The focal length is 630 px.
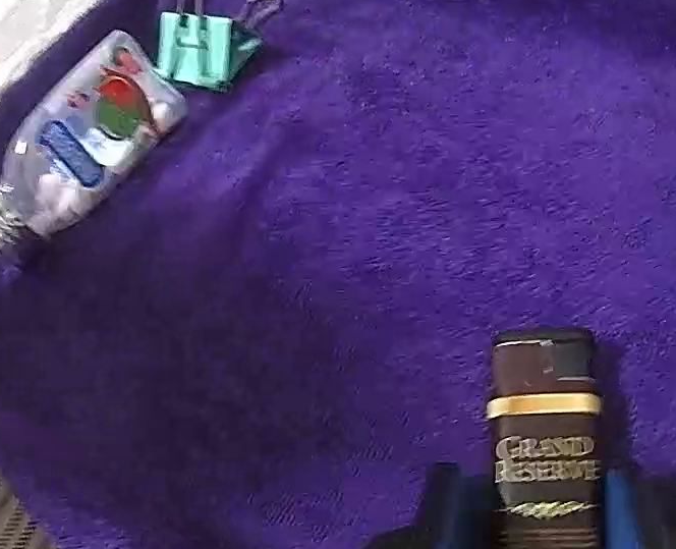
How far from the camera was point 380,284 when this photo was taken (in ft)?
0.52

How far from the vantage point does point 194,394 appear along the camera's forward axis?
0.16 meters

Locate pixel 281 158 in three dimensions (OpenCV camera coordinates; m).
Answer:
(-0.019, -0.036, 0.194)

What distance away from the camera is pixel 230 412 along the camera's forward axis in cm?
15.3

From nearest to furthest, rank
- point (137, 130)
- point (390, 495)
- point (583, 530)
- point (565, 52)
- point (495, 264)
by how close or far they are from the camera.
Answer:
1. point (583, 530)
2. point (390, 495)
3. point (495, 264)
4. point (565, 52)
5. point (137, 130)

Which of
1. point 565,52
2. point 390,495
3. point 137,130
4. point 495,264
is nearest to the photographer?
point 390,495

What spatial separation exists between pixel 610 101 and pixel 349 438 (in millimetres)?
120

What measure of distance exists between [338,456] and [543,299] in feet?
0.20

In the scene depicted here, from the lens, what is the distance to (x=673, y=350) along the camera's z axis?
0.12m

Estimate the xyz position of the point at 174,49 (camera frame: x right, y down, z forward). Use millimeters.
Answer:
(-69, -86, 230)

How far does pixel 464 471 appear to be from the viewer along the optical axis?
0.413ft

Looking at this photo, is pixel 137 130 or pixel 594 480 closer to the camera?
pixel 594 480

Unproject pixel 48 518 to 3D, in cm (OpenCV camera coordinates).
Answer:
(-6.5, 4.7, 11.6)

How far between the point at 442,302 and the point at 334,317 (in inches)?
1.08

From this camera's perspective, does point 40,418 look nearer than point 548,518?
No

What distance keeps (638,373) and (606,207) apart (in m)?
0.05

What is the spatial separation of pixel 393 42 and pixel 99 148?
0.11 metres

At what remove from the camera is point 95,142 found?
0.20m

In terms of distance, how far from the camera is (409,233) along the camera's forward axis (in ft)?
0.54

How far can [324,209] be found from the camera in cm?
17.7

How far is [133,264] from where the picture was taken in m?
0.19

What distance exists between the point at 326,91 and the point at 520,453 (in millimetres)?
138

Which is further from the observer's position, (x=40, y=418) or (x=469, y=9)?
(x=469, y=9)
